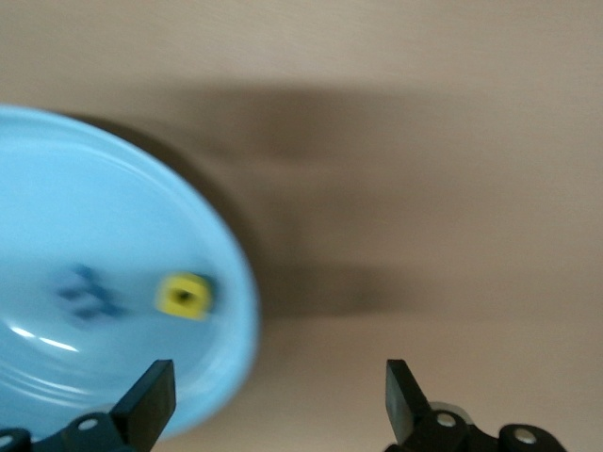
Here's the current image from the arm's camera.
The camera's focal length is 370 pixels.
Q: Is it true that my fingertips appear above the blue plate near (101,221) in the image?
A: No
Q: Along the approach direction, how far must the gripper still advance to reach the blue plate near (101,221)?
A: 25 mm
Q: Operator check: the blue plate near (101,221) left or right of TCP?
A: Left
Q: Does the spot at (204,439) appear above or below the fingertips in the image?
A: Below
